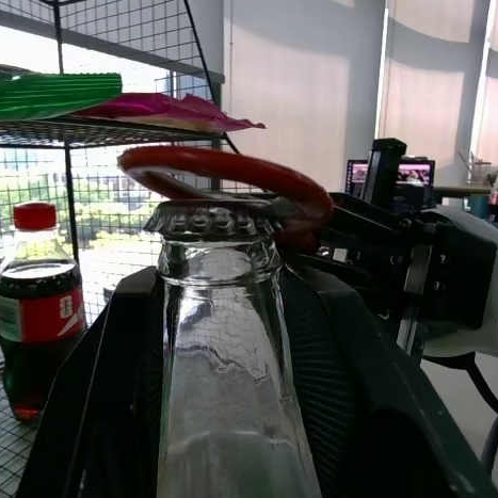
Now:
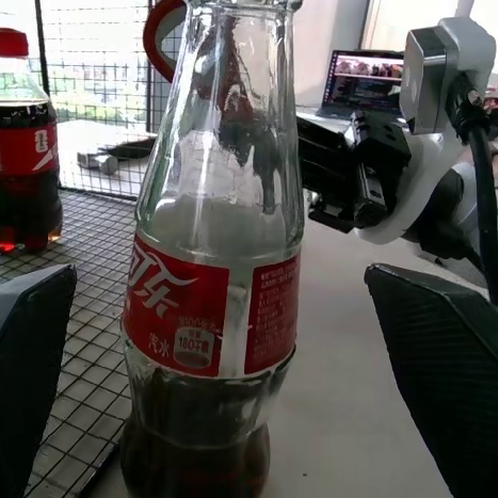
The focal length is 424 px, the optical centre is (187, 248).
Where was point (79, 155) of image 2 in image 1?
[105, 289]
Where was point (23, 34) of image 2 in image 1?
[52, 206]
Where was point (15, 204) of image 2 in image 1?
[37, 371]
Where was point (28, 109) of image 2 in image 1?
[54, 277]
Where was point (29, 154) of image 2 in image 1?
[53, 320]
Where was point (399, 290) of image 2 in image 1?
on the gripper
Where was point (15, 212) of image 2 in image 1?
[37, 379]
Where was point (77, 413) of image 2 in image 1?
out of view
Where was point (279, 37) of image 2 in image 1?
moved
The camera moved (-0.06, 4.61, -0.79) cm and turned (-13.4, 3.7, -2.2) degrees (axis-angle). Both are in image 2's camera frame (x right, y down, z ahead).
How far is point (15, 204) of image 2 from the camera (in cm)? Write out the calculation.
In image 1: (37, 371)
Lens distortion: small
With the camera's turn undone = (37, 371) rotated by (13.4, -3.7, 2.2) degrees = (9, 264)
Disparity in y = 264 − 204 = 60 px
Pixels from centre = 264 − 248 = 16 px
Depth = (focal length × move down − pixels from centre × move ahead) / disparity = (424 × 4.61 − 16 × (-0.79)) / 60 = (1954.64 − (-12.64)) / 60 = 1967.28 / 60 = 32.8 cm
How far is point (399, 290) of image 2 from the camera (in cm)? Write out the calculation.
In image 1: it moves with the camera, so can't triangulate
Estimated depth ≈ 8.8 cm
